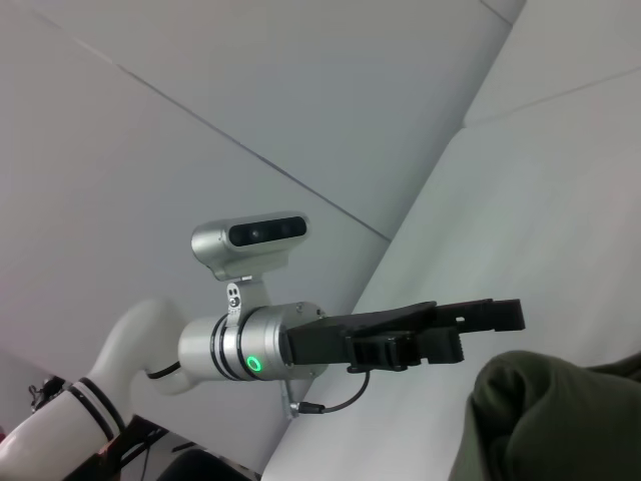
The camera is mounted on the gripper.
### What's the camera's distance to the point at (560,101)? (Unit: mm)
The z-distance from the camera to the point at (560,101) is 682 millimetres.

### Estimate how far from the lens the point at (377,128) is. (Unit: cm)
The distance from the camera to the point at (377,128) is 93.1 centimetres.

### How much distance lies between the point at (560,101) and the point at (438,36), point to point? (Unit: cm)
distance from the point at (560,101) to the point at (438,36) is roughly 31.6 centimetres

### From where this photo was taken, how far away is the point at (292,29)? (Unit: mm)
The estimated depth of the point at (292,29) from the camera is 874 millimetres.

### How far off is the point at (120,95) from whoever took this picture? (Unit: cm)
The point at (120,95) has a depth from the camera of 81.9 centimetres.

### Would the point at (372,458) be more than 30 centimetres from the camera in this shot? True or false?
True

